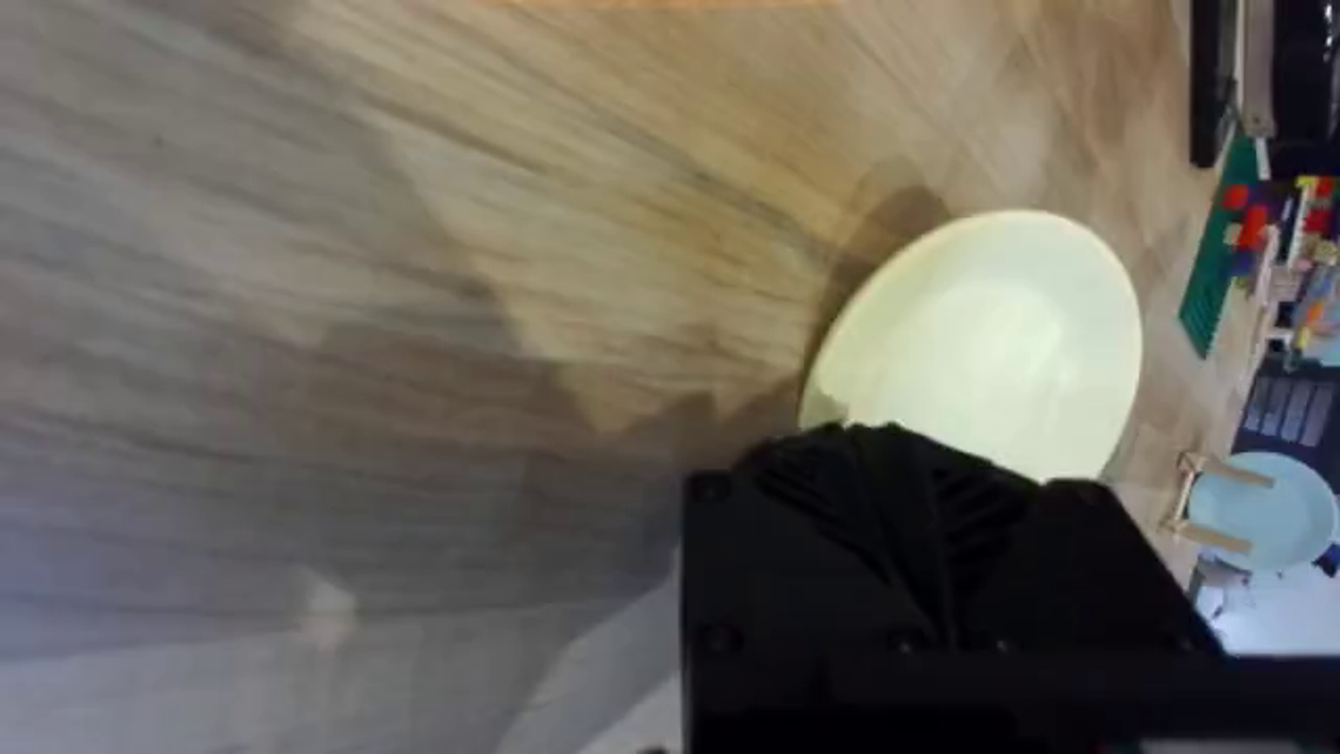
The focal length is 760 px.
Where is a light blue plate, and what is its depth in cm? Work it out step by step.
Location: (1282, 516)
Opposite edges: (1263, 453), (1263, 568)
Span in pixels = 568 - 453 = 115 px
Real span ≈ 11.3 cm
Distance from the camera = focal length × real span / span in pixels = 760 × 11.3 / 115 = 74.7 cm
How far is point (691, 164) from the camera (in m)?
0.151
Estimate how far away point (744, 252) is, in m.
0.170
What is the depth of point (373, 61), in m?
0.102
